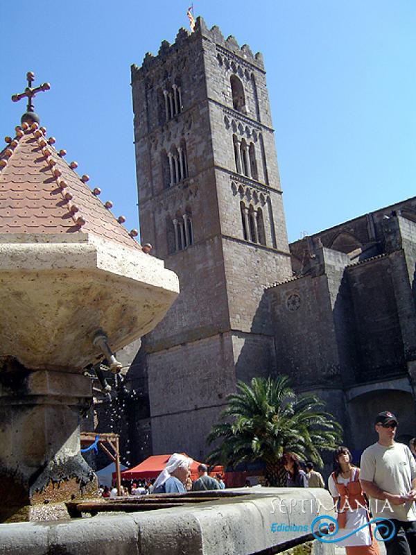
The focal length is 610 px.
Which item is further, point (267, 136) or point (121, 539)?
point (267, 136)

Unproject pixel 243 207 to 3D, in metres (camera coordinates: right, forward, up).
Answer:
(1.60, 27.98, 3.19)

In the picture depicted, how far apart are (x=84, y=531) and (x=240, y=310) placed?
23050 mm

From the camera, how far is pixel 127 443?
91.9 feet

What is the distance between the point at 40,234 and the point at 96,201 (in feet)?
3.40

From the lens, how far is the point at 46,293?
361 centimetres

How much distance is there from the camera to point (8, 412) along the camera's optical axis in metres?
3.78

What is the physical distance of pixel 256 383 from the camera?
1922 cm

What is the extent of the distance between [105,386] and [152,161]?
26.8m

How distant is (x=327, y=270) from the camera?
79.2ft

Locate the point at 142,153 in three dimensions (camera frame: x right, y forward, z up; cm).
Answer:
(-331, 3091, 626)

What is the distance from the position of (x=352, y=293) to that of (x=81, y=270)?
883 inches

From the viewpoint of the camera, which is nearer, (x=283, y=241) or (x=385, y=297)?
(x=385, y=297)

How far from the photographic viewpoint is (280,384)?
760 inches

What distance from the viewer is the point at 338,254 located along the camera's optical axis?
2534 centimetres

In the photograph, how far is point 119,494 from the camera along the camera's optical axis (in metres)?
14.1

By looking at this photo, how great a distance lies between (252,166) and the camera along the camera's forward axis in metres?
29.7

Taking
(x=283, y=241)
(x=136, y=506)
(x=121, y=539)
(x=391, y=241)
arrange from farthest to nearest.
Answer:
(x=283, y=241), (x=391, y=241), (x=136, y=506), (x=121, y=539)

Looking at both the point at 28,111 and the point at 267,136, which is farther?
the point at 267,136

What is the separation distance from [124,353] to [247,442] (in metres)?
14.6

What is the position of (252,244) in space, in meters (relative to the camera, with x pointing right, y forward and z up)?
(2.00, 27.31, 1.47)

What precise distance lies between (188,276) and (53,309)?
22933 mm

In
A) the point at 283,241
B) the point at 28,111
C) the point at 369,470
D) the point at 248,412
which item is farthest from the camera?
the point at 283,241
